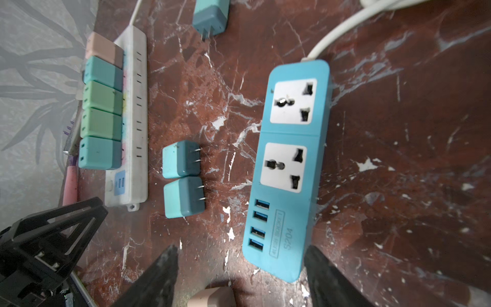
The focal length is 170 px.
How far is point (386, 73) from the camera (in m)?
0.136
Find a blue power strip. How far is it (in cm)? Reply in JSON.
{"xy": [297, 105], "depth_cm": 13.9}
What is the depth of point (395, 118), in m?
0.130
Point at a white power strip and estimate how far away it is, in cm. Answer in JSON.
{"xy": [126, 180], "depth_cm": 26.1}
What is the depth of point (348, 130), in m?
0.145
